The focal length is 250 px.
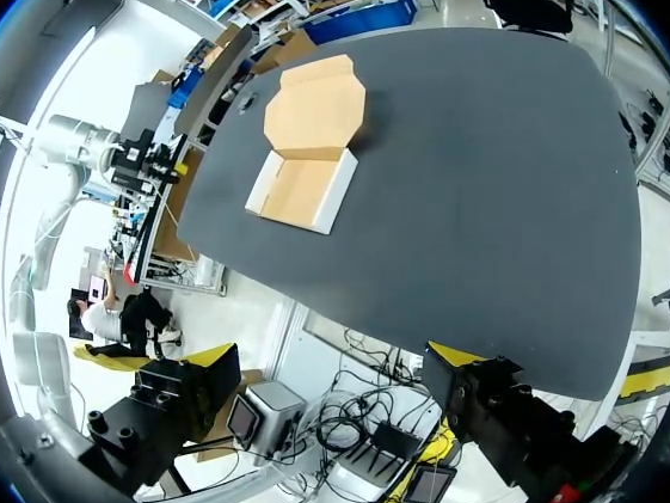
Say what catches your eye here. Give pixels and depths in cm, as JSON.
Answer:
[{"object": "box", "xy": [308, 155], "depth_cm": 46.7}]

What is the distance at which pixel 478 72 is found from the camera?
0.32 meters

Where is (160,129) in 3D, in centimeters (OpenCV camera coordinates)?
(-181.4, -129.7, 193.7)

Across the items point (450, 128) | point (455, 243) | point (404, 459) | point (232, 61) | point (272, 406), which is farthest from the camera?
point (232, 61)

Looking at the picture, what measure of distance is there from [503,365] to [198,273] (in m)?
1.85

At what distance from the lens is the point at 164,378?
0.07 m

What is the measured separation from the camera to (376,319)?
33.0 cm

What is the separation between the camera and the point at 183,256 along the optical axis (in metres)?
1.56

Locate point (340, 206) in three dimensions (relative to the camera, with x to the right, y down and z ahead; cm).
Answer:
(1.0, -7.5, 40.9)

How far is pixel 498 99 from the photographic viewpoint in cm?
29.4

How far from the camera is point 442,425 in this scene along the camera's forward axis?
772 mm

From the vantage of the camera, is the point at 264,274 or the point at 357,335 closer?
the point at 264,274

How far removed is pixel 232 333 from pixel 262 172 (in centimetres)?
147.1

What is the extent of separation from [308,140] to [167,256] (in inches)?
60.26

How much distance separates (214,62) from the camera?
57.90 inches

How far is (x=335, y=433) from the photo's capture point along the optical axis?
0.93 m

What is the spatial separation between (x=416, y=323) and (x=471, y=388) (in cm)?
24.2

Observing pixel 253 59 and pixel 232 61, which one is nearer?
pixel 232 61
